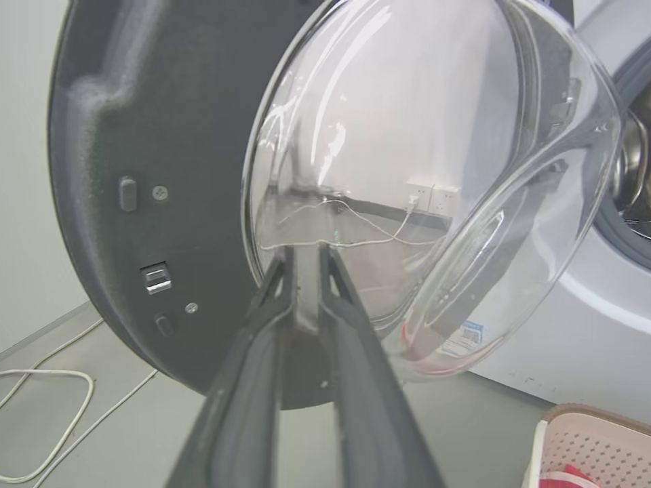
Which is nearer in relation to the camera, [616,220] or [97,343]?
[616,220]

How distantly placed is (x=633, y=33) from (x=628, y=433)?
492 millimetres

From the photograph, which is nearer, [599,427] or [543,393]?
[599,427]

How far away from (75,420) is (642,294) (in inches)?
37.83

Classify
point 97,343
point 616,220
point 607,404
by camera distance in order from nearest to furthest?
point 616,220 → point 607,404 → point 97,343

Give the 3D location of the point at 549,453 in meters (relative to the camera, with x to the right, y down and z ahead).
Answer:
(0.325, 0.304, 0.487)

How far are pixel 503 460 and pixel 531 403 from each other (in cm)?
13.1

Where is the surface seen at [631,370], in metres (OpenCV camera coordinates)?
(0.455, 0.188, 0.494)

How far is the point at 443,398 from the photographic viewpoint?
0.647 meters

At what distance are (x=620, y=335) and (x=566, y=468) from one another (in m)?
0.212

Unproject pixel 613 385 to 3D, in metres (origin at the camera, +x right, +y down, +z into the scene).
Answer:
(0.450, 0.222, 0.521)

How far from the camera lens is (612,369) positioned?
0.509 meters

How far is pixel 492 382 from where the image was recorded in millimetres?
669

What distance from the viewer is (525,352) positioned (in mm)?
570

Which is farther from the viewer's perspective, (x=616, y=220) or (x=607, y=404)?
(x=607, y=404)

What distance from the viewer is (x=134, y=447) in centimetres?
57.5

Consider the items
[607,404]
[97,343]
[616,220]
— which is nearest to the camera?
[616,220]

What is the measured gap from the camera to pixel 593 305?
47.8 centimetres

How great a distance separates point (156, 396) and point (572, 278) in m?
0.763

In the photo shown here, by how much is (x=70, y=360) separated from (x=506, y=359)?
91.8cm

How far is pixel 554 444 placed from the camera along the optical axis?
484 millimetres

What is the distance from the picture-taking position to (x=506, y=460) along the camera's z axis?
21.47 inches

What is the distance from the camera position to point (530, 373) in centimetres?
58.7
